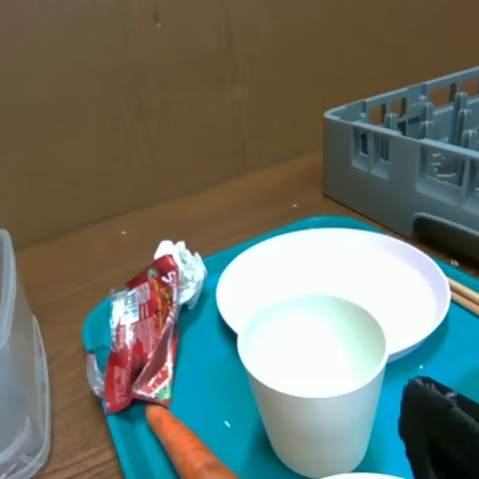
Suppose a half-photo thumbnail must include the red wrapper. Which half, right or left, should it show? Left
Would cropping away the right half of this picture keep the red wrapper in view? Yes
